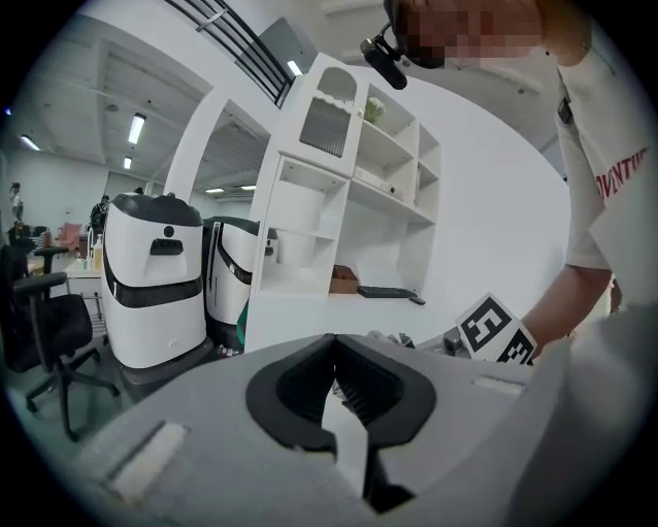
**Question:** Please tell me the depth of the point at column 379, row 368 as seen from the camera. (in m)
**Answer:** 0.067

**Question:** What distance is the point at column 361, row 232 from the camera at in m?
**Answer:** 1.052

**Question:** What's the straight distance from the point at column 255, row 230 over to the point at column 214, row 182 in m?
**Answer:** 5.289

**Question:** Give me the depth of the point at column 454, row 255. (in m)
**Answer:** 0.800

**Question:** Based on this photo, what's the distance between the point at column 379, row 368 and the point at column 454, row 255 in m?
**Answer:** 1.048

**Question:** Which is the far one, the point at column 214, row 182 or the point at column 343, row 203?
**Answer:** point at column 214, row 182

